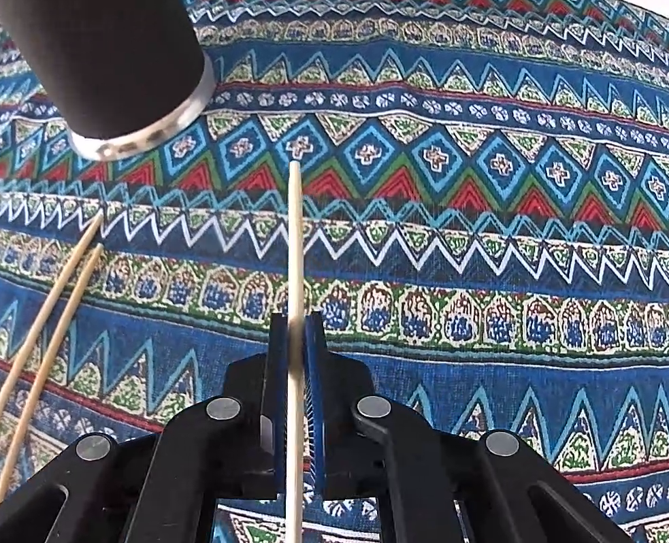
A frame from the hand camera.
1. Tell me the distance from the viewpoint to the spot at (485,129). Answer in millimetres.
220 mm
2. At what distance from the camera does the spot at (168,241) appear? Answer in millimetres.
200 mm
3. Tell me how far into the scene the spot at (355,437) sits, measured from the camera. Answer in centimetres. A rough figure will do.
8 cm
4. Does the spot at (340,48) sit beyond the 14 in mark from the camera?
no
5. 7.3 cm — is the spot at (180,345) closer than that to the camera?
no
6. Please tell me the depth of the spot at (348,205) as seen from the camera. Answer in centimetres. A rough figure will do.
20 cm
